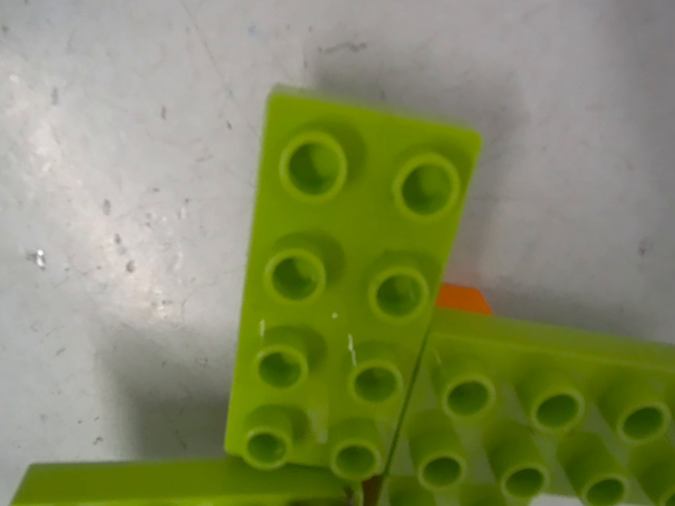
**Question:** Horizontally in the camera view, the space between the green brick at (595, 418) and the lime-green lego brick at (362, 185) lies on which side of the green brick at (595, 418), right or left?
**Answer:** left

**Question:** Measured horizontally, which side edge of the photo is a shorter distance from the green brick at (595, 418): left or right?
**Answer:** right

